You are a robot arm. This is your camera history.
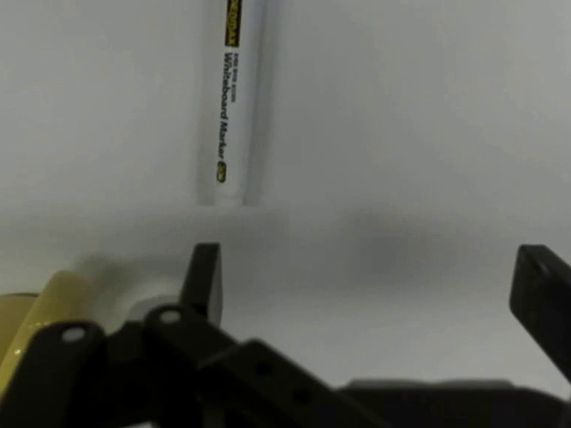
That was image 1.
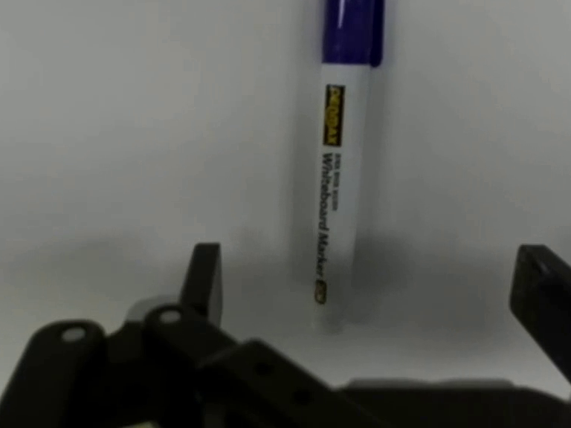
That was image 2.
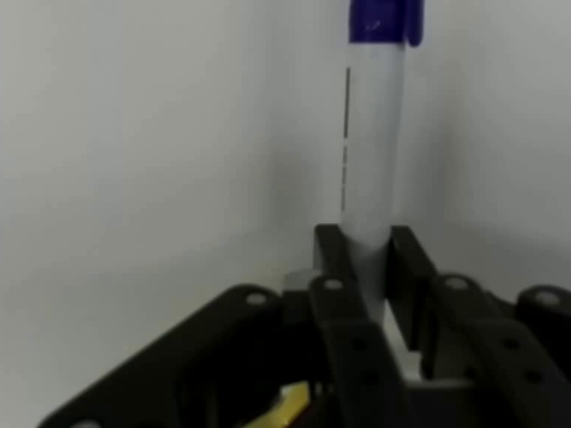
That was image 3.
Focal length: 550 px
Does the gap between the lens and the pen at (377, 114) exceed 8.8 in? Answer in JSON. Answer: {"answer": false}
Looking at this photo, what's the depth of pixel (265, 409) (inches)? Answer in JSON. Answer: {"answer_in": 4.9}
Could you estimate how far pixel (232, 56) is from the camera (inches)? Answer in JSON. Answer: {"answer_in": 7.2}
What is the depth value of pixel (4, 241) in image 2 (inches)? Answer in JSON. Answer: {"answer_in": 7.7}
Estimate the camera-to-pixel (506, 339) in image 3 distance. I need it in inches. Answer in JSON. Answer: {"answer_in": 4.0}
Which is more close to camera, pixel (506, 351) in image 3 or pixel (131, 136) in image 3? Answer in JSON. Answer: {"answer": "pixel (506, 351) in image 3"}
